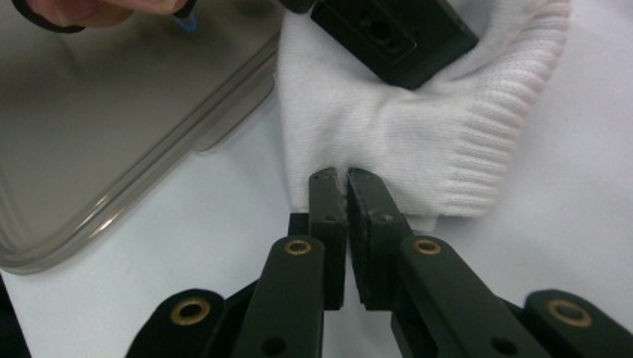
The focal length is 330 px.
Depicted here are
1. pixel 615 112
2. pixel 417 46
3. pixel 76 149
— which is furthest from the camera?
pixel 76 149

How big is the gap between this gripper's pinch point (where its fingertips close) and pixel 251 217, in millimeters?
34

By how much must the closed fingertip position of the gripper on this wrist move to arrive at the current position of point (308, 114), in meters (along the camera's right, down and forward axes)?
(-0.011, -0.025, -0.021)

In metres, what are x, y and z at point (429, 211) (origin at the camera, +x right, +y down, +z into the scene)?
(0.032, 0.009, 0.091)

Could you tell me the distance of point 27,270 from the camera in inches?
5.18

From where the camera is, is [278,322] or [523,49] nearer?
[278,322]

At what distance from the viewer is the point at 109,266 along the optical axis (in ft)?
0.415

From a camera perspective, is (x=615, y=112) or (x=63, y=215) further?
(x=63, y=215)

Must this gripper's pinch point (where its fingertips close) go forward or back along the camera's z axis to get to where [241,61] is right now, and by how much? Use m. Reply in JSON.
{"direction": "forward", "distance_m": 0.027}

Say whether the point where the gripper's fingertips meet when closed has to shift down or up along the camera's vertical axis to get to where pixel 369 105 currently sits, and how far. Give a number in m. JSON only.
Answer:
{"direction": "up", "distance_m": 0.027}

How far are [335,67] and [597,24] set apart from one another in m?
0.097

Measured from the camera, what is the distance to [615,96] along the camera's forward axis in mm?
103

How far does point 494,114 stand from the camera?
0.267ft

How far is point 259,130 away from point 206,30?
61 millimetres

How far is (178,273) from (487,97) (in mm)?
115

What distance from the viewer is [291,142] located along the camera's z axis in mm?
96

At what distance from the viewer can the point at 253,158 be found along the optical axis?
126 mm

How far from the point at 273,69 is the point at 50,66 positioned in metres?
0.126

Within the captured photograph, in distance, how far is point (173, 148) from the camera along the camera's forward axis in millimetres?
133

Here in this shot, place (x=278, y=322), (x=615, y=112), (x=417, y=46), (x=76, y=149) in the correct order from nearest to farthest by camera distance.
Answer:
1. (x=278, y=322)
2. (x=417, y=46)
3. (x=615, y=112)
4. (x=76, y=149)

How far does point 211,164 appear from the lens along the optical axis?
0.130m

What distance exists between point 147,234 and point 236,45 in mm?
88

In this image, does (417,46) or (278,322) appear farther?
(417,46)

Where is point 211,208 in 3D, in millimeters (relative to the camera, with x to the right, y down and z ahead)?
(-40, 11, 124)

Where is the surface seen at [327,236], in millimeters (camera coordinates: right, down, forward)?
(3, 12, 69)

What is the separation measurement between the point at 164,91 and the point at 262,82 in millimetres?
46

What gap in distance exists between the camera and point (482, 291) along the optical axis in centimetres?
5.1
